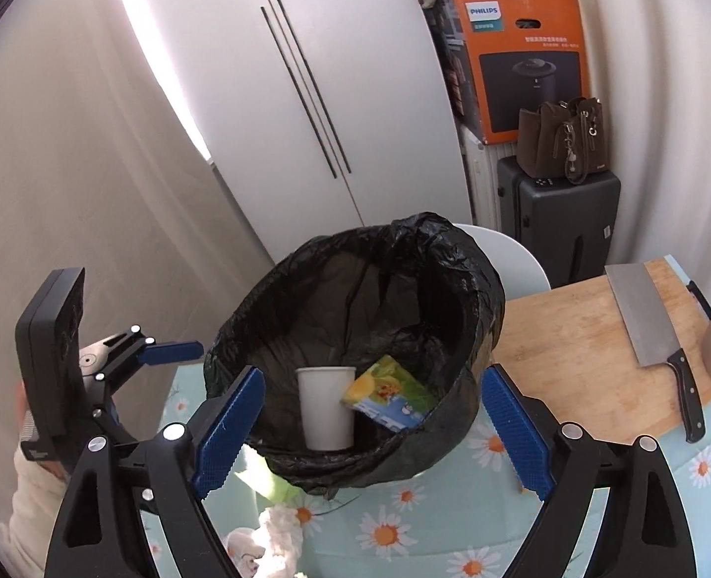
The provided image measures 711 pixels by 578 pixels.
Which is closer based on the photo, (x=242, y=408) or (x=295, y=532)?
(x=242, y=408)

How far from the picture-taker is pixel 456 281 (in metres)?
0.234

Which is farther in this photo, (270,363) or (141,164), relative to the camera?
(141,164)

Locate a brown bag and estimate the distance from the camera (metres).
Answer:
(562, 140), 0.607 metres

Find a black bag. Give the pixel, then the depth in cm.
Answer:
[484,275], 21.1 cm

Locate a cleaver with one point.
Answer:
(657,345)

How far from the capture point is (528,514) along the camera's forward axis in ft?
0.690

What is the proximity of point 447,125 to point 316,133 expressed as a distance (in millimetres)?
516

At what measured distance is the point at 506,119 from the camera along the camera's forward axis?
76.5 cm

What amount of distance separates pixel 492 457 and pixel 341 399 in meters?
0.179

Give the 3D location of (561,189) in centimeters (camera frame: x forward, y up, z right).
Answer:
(68.0, 28.1, 57.5)

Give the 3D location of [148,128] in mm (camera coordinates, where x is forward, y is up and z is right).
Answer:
(768, 551, -724)

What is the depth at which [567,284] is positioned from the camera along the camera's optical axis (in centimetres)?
91.8

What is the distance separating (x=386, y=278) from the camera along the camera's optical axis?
347 mm

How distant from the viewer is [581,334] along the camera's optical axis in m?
0.305

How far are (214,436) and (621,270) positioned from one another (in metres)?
0.511

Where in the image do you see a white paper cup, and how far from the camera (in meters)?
[326, 412], 0.299 meters

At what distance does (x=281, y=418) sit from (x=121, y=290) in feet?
2.126

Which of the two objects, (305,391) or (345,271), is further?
(345,271)

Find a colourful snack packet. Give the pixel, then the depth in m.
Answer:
(389, 394), 0.290 m

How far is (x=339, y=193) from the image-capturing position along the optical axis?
4.172ft

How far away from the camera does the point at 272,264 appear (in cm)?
154.0

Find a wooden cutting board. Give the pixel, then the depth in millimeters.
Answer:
(577, 334), 308 millimeters
